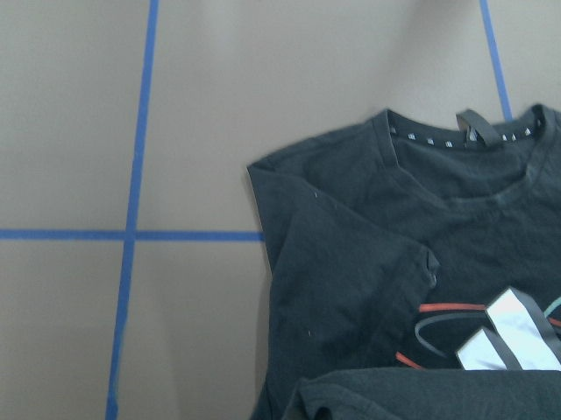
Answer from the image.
Is pixel x=57, y=91 less than 21 centimetres from the camera? (Y/N)
N

what's the real distance pixel x=215, y=188 to pixel x=344, y=158
I need it in centimetres. Roughly is fine.
14

distance from camera to pixel x=167, y=166? I need it in centimetres. Roughly is fine.
41

